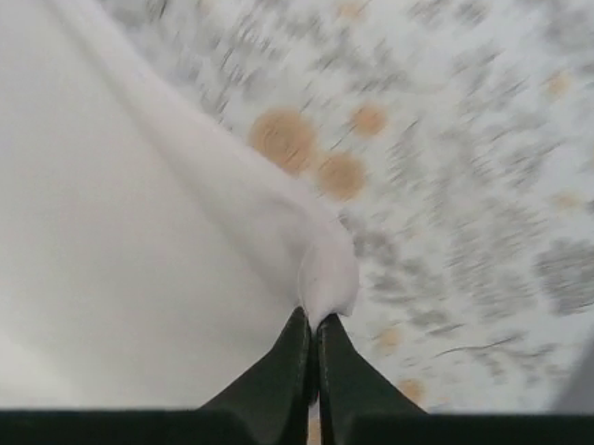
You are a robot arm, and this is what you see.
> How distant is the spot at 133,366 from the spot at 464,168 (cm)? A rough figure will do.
24
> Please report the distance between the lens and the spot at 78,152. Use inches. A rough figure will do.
12
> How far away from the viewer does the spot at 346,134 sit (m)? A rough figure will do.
0.34
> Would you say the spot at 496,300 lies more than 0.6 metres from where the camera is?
no
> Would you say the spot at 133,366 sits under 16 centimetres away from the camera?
no
